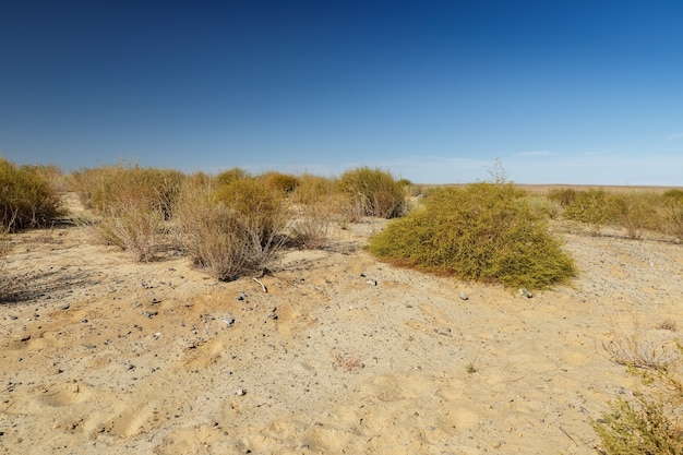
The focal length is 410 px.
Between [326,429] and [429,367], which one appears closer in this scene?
[326,429]

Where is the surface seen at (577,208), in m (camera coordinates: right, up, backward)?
(6.04, 0.47, -10.53)

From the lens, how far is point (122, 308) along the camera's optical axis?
13.6ft

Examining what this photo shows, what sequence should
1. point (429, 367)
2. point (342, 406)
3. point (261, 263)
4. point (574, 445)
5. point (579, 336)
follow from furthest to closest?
point (261, 263) → point (579, 336) → point (429, 367) → point (342, 406) → point (574, 445)

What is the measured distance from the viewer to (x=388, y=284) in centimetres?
545

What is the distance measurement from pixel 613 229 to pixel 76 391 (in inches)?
490

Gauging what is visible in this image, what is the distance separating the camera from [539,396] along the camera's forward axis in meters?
3.01

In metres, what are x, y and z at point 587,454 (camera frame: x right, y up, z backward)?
(1.39, -1.28, -2.33)

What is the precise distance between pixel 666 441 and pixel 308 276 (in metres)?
4.02

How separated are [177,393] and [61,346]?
1256 millimetres

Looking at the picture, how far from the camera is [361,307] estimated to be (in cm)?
470

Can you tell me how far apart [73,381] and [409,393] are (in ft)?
8.06

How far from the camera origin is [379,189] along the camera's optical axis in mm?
11352

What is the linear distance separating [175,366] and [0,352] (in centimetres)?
135

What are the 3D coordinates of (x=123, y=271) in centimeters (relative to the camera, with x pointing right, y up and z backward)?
(-277, -56, -525)

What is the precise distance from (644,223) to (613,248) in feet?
9.25

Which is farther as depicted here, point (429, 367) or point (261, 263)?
point (261, 263)

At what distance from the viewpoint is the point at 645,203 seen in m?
10.7

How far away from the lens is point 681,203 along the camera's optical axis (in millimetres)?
10742

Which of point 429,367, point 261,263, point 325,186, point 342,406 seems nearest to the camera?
point 342,406

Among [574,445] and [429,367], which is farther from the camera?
[429,367]

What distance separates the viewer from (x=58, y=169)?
16688mm

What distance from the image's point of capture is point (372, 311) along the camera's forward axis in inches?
181
